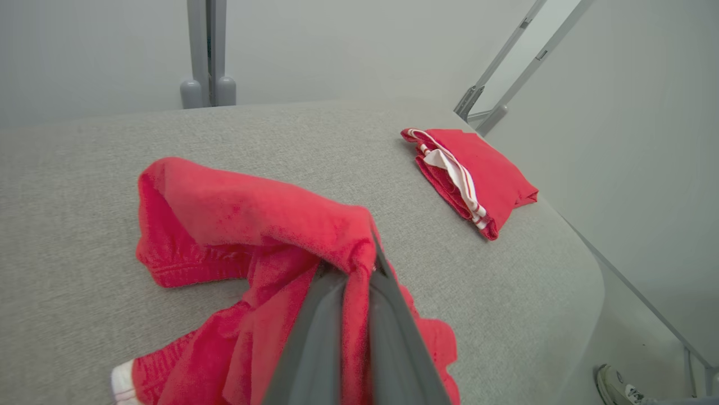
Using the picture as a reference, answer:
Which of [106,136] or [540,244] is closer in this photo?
[106,136]

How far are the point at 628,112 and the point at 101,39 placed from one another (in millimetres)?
1243

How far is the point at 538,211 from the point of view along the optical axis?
45.2 cm

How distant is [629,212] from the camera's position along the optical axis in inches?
32.24

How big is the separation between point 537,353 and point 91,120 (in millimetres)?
526

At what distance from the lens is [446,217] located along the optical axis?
344mm

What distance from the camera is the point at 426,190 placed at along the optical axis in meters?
0.36

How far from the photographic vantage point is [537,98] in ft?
3.12

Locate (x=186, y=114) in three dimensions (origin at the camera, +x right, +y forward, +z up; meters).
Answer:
(-0.201, 0.314, 0.115)

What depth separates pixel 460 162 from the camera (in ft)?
1.28

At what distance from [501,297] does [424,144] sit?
214mm

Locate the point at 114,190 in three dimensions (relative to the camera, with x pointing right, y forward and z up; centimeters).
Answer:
(-20.4, 22.1, 2.0)

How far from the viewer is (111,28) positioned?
1.305 feet

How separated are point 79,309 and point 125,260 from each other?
0.04 metres

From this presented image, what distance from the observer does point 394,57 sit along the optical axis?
77.8 centimetres

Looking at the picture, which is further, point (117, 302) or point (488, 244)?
point (488, 244)

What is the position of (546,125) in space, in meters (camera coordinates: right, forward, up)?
(0.650, 0.947, 0.310)

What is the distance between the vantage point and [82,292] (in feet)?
0.56

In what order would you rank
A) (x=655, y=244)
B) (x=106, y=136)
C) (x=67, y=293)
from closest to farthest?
(x=67, y=293)
(x=106, y=136)
(x=655, y=244)

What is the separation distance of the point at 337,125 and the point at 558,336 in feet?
1.27

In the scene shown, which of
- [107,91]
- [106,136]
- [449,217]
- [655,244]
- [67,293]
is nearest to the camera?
[67,293]

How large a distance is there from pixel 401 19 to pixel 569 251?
0.65 metres

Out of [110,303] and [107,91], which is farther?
[107,91]
